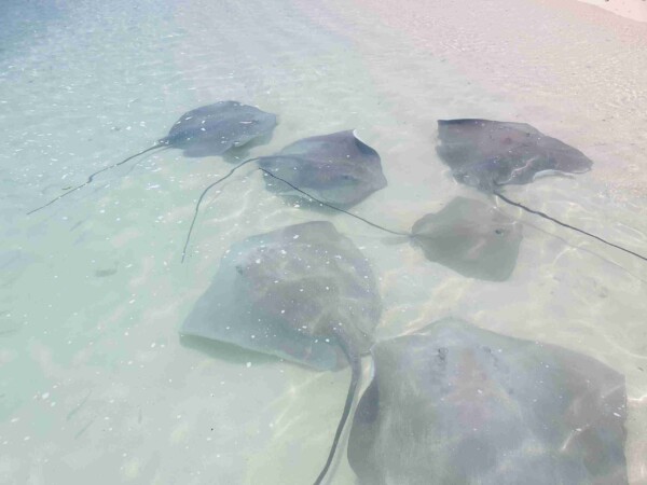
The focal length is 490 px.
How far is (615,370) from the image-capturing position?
3.53m

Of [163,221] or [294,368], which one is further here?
[163,221]

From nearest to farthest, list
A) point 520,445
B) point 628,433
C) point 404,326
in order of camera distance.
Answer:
1. point 520,445
2. point 628,433
3. point 404,326

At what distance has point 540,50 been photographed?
8.74 metres

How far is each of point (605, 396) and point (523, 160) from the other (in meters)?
3.12

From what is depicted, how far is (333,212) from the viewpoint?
539 centimetres

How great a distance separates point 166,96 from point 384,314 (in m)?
5.61

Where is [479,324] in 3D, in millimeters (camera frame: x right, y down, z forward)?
(1364, 722, 4277)

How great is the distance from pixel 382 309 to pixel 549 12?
9.16m

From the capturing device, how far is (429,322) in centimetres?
430

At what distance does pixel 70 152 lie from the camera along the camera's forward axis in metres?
6.72

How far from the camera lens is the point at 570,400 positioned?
3.06 metres

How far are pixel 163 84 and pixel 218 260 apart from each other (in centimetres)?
466

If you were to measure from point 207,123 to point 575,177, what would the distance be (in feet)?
15.3

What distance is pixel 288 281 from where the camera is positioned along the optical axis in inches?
161

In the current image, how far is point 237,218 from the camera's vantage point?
5543mm

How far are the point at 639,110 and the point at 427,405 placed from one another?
20.4 ft

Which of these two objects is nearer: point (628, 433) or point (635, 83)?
point (628, 433)

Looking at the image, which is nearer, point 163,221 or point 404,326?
point 404,326

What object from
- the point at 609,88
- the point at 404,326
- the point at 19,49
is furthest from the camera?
the point at 19,49

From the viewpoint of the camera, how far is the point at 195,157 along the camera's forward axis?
638cm

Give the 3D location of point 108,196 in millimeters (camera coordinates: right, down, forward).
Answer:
(-2602, -554, 5910)

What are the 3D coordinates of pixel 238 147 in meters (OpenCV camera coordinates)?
(-1.11, -1.25, 6.42)
